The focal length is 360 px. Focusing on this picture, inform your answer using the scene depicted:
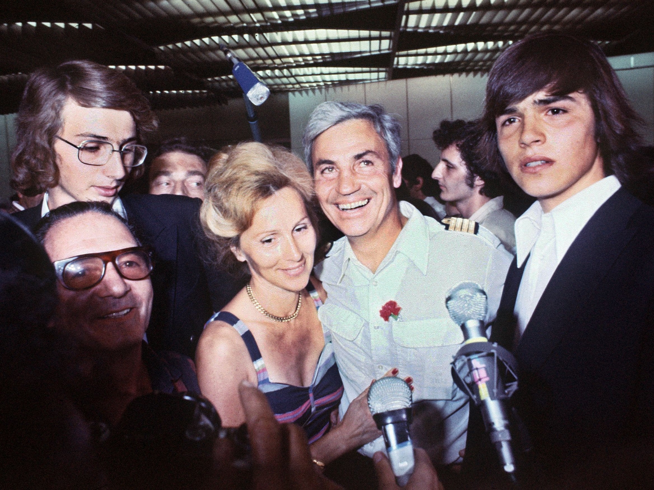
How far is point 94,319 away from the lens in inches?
24.3

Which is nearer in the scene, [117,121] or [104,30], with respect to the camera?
[117,121]

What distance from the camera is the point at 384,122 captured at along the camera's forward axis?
1.18 m

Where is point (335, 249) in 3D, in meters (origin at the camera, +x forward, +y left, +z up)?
(1.31, -0.03, -0.02)

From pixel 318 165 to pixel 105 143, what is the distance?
581mm

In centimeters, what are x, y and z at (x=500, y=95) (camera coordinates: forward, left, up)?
(83, -39, 34)

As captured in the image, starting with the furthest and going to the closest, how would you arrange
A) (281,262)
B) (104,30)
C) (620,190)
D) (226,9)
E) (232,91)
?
(232,91), (226,9), (104,30), (281,262), (620,190)

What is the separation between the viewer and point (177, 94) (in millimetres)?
3545

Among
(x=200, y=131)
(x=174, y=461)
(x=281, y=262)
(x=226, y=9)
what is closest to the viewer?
(x=174, y=461)

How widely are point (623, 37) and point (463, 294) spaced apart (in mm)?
976

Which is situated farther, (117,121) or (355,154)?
(355,154)

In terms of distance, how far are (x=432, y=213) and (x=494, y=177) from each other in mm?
853

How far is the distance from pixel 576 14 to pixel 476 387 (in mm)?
1007

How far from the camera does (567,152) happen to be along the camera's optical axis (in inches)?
29.3

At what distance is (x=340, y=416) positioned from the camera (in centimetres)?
112

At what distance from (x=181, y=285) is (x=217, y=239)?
168 millimetres

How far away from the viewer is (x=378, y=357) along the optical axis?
1.07 metres

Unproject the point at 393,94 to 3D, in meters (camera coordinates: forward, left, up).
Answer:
(3.12, -0.57, 1.29)

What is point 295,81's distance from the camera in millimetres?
3205

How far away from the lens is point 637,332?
643 millimetres

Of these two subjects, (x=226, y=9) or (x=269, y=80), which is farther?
(x=269, y=80)

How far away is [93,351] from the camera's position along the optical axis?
0.60 metres

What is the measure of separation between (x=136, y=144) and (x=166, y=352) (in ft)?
1.69
